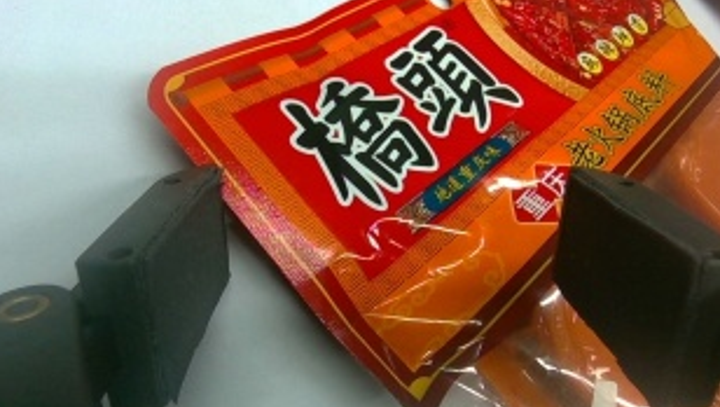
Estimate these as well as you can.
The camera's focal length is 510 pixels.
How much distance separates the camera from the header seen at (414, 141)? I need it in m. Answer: 0.123m
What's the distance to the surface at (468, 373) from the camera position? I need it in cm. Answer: 10.2cm
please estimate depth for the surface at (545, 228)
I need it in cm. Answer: 11.8cm
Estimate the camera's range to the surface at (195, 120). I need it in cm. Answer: 10.4cm
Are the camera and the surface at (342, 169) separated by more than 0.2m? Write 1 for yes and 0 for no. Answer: 0
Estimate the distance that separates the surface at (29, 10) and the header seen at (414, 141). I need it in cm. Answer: 8.7cm
